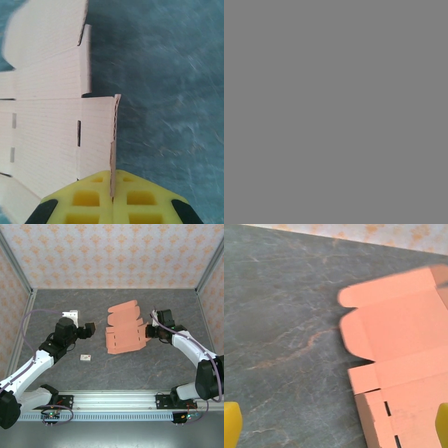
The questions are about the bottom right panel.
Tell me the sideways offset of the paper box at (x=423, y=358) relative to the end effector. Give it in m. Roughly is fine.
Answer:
right: 0.13 meters
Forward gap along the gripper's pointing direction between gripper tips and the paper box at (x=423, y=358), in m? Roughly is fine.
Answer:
0.21 meters
